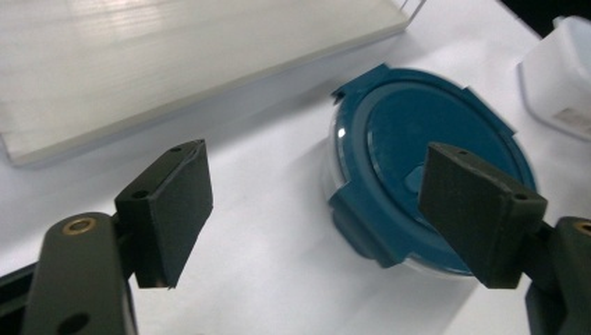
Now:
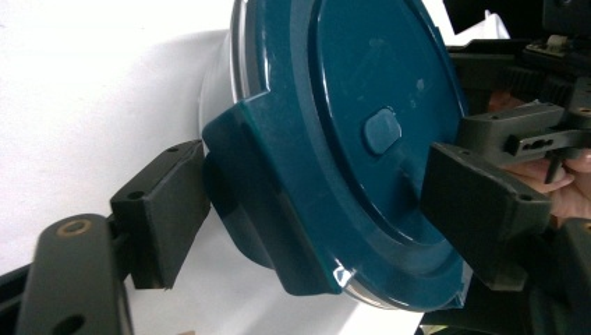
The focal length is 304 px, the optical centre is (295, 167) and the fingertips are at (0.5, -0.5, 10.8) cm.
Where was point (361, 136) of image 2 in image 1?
[403, 185]
